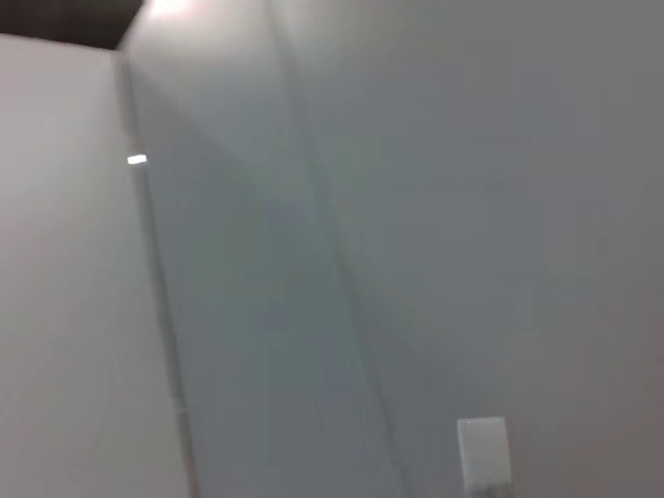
Work out how far point (370, 327) is from the camera's viewpoint.

62.7 centimeters

How far is point (189, 305) from me, looking through this camera?

92.5 centimeters

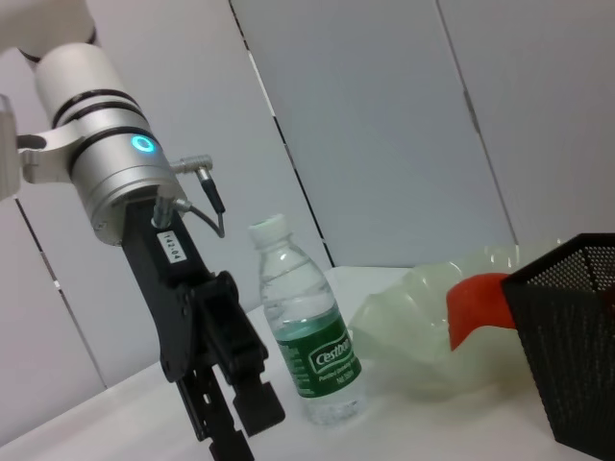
Work out how far point (362, 179) is from the camera's viewpoint.

83.9 centimeters

How far is point (86, 295) from me, looking through this camera?

84.3 centimeters

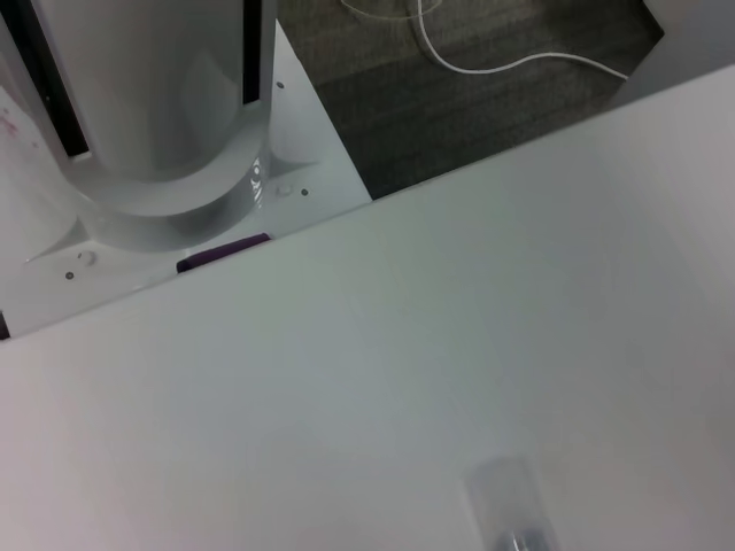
Work out how far point (580, 124) is from the camera's viewpoint.

24.7 centimeters

How far is point (657, 116) from me, looking through this camera?

25.4 centimeters

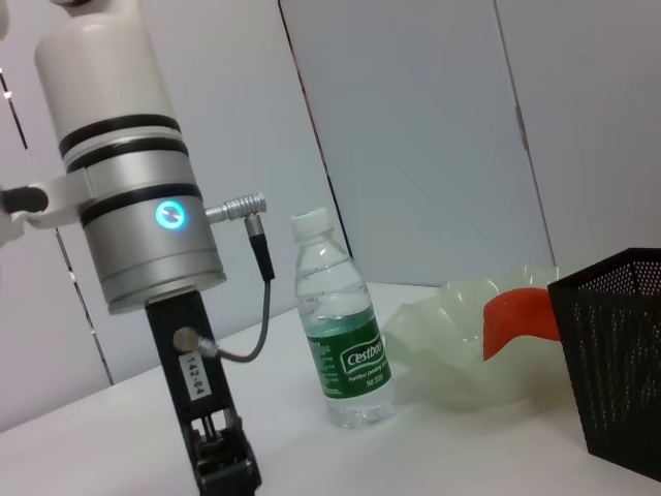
Work out how far point (641, 145) is from the camera's viewpoint.

55.2 centimeters

How far is point (469, 414) from me, looking through this camera?

47.8 centimeters

